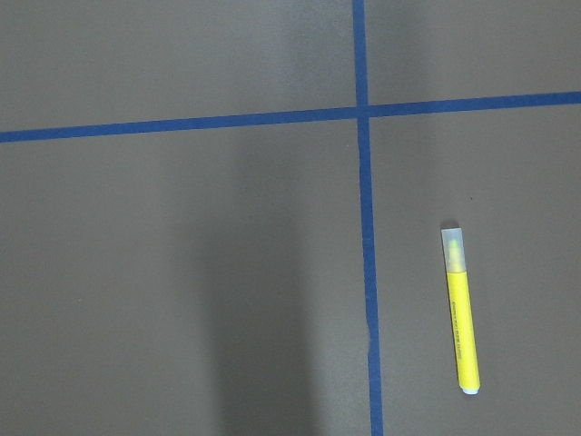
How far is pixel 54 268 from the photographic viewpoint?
39.6 centimetres

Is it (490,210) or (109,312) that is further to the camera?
(109,312)

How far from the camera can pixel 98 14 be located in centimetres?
39.1

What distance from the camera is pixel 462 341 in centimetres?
34.4

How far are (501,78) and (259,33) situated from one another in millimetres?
211

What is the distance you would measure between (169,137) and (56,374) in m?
0.248

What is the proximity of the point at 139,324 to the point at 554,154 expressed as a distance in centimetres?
38.9

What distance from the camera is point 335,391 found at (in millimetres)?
365

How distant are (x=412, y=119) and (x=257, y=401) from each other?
0.923 feet

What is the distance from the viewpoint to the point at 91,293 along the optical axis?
0.391 metres

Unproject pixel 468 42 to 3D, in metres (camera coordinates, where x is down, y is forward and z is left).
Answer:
(-0.147, 0.353, -0.150)

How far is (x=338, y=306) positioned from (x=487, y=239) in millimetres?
138

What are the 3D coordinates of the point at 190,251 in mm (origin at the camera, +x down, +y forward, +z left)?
(31, 380, 91)

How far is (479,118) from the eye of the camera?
1.153 feet

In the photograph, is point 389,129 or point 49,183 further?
point 49,183

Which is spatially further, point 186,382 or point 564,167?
point 186,382

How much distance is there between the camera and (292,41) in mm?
370

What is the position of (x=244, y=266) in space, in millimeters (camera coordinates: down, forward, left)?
(45, 375, 41)

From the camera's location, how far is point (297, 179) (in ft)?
1.212

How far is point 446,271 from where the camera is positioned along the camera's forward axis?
35.4 centimetres

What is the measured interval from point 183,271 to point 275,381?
12.8 centimetres
